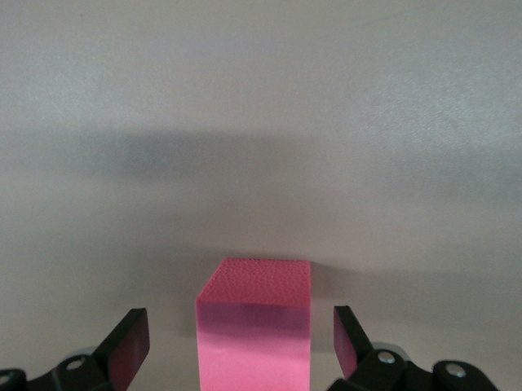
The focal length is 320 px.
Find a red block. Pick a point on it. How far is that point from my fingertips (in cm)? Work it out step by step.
Where the fingertips would meet: at (242, 311), depth ≈ 16.4 cm
Red block: at (256, 322), depth ≈ 16.2 cm
Ahead = object depth - fingertip depth = 16.2 - 16.4 = -0.2 cm
Right of the fingertips ≈ 0.8 cm
Down from the fingertips ≈ 0.5 cm
Distance = sqrt(ahead^2 + right^2 + down^2) = sqrt((-0.2)^2 + 0.8^2 + 0.5^2) = 1.0 cm
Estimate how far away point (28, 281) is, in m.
0.248
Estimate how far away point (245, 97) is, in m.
0.198
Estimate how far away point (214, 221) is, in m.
0.217
